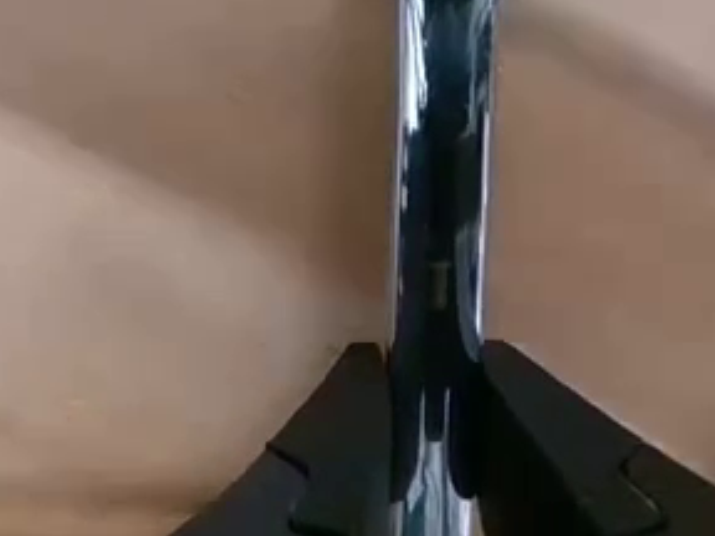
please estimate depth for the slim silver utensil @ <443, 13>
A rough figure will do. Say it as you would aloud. Eighty-eight millimetres.
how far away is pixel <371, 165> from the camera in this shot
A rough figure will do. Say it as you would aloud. One hundred two millimetres.
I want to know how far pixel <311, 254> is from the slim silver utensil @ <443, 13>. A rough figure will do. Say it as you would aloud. Thirty-six millimetres.
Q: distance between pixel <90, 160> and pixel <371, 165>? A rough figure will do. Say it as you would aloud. Thirty-six millimetres.
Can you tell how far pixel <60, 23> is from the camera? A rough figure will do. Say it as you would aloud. Ninety-seven millimetres.
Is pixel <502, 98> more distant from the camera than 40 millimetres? Yes.
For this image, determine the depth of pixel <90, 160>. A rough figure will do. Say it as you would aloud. One hundred three millimetres.
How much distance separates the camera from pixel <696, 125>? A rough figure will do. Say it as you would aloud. Ninety-nine millimetres.
